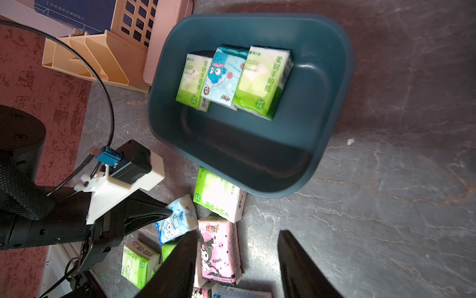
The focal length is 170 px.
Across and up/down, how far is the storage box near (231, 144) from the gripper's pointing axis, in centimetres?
left 0.6 cm; down 2.1 cm
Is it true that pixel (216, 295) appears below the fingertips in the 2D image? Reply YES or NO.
YES
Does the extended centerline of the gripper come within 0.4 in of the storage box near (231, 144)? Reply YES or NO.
NO
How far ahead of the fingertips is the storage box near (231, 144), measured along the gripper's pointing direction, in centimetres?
16.1 cm
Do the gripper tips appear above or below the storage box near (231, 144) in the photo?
below
